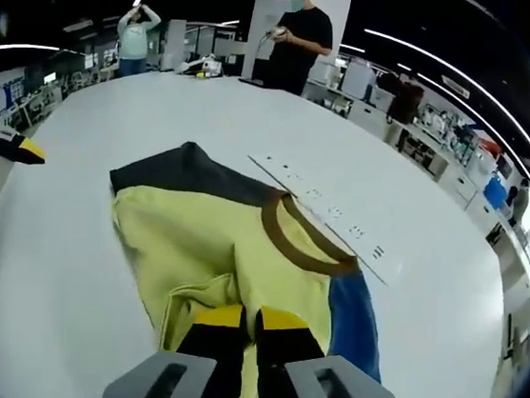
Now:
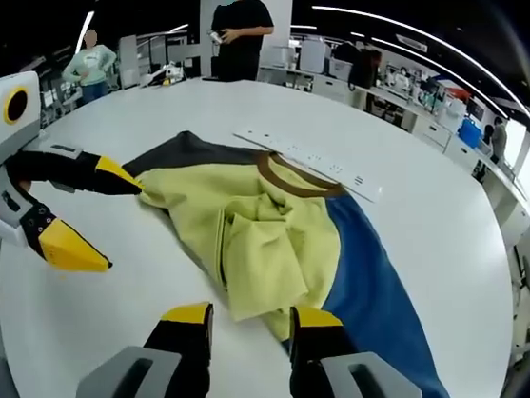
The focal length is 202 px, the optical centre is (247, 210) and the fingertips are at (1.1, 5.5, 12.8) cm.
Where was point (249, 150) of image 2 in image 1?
[260, 185]
